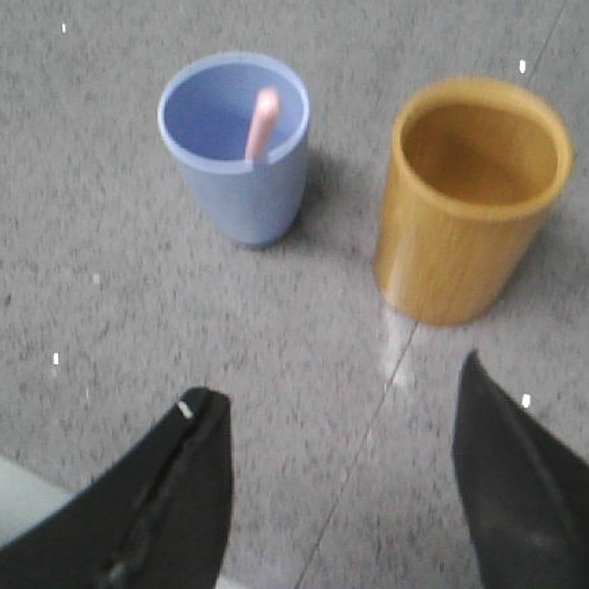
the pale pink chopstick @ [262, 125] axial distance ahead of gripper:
15 cm
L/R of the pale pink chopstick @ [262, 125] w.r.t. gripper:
left
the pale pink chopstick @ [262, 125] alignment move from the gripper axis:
left by 3 cm / up by 3 cm
